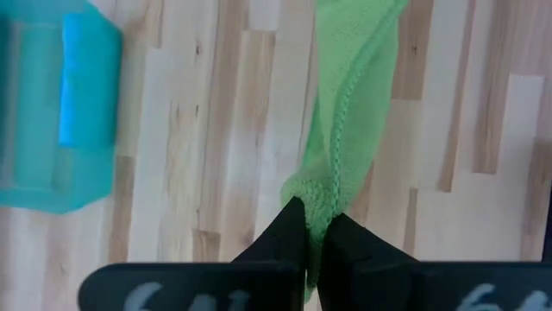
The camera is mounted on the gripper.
In the real scene, the spot at 115,57 and the spot at 451,217 are separated by 466 mm, point to point.
Measured in 3D, the distance from the spot at 149,239 to the spot at 61,185 is 156 mm.
As for the spot at 451,217 and the spot at 167,203, the farther away is the spot at 167,203.
Relative to the camera, the spot at 149,239 sits at a depth of 378 mm.
The camera's distance to the spot at 366,209 comes out to 336 mm.
The distance from the camera to the spot at 115,57 is 366 mm.
